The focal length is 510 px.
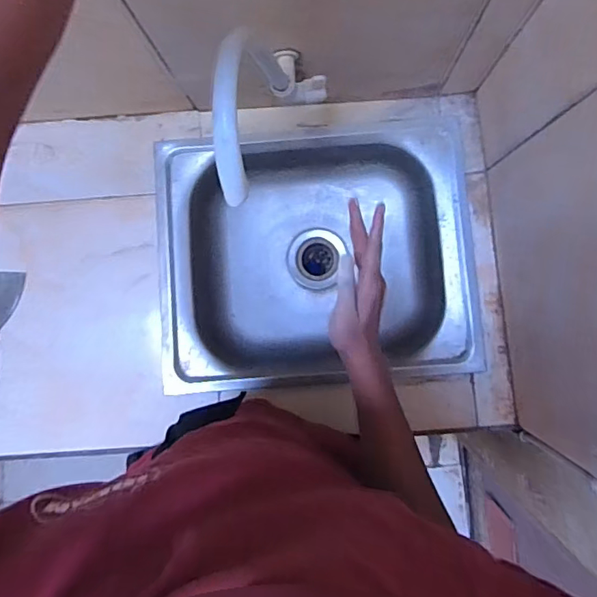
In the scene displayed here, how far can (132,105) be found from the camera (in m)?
0.819

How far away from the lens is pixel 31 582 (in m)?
0.218

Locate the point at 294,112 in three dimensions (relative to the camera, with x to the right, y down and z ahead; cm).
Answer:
(-0.5, -30.9, 80.2)

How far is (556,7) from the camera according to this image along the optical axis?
20.45 inches

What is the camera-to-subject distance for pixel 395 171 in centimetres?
89.1

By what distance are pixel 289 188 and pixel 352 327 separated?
0.448 metres

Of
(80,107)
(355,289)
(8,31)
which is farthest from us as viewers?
(80,107)

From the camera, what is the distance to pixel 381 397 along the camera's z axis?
57.2cm

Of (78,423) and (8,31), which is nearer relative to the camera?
(8,31)

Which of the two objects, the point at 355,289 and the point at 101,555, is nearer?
the point at 101,555

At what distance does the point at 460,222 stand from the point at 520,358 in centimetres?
22.6

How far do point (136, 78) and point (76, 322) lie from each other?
0.406m

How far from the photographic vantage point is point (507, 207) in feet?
2.449

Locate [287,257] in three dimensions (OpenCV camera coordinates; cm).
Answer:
(-1.9, -8.4, 94.8)

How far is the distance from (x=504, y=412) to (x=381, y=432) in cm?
33.7

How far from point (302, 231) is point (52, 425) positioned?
51.7cm

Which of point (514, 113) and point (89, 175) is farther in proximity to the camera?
point (89, 175)

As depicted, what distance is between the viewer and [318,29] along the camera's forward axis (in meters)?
0.626

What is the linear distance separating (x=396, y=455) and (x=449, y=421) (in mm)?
305

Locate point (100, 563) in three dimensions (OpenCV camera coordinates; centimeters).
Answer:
(-8.3, 11.0, 23.6)

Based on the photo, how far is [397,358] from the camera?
92.3 cm

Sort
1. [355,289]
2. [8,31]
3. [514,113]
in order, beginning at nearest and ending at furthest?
[8,31]
[355,289]
[514,113]

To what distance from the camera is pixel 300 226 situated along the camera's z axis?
947 mm
